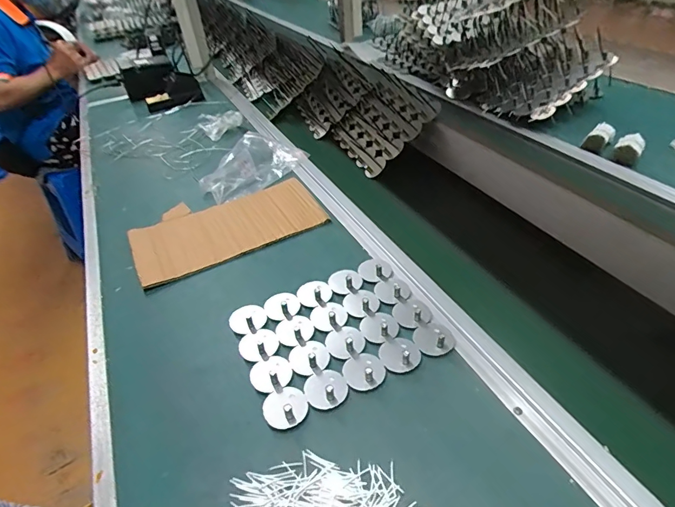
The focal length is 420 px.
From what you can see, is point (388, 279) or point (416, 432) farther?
point (388, 279)

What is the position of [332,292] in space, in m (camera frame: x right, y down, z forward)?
(-0.007, 0.051, 0.557)

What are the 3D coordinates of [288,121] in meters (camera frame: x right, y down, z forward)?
(-0.125, -0.336, 1.077)

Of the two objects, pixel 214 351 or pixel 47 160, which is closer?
pixel 214 351

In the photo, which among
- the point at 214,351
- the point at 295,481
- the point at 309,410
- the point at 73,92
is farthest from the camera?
the point at 73,92

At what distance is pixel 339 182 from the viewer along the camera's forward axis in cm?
86.9

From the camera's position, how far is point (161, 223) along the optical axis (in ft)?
2.344

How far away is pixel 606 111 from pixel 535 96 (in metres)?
0.163

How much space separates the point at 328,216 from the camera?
0.695 metres

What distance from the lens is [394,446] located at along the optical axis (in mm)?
397

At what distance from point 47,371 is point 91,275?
50.98 inches

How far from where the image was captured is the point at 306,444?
15.85 inches

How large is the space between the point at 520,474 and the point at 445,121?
57.8 cm

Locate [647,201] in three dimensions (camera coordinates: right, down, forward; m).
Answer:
(0.506, -0.084, 0.689)

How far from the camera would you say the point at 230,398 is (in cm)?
44.8

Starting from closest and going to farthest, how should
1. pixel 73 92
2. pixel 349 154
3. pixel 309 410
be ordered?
pixel 309 410 < pixel 349 154 < pixel 73 92

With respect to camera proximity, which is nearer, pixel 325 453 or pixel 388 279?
pixel 325 453

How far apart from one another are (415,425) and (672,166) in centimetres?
68.5

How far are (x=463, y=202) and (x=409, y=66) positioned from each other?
0.662m

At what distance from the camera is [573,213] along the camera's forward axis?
762mm

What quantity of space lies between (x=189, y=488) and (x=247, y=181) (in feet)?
1.821

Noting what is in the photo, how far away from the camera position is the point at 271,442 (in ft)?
1.333

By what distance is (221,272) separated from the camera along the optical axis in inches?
24.07
